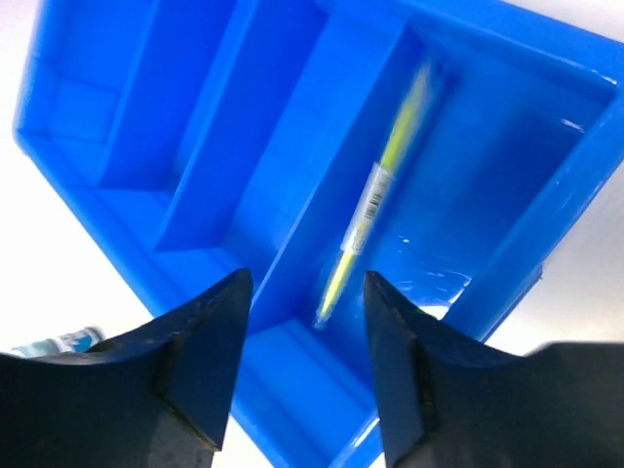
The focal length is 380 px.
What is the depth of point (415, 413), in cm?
7.2
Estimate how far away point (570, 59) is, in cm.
10.6
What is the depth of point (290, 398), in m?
0.196
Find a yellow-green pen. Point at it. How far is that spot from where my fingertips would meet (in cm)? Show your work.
Where the fingertips would meet: at (305, 280), depth: about 14.9 cm
Yellow-green pen: at (375, 195), depth: about 20.8 cm
Ahead = object depth - fingertip depth = 20.8 - 14.9 = 5.9 cm
Right of the fingertips: about 3.6 cm
Down from the fingertips: about -3.8 cm
Total distance = sqrt(ahead^2 + right^2 + down^2) = sqrt(5.9^2 + 3.6^2 + (-3.8)^2) = 7.9 cm
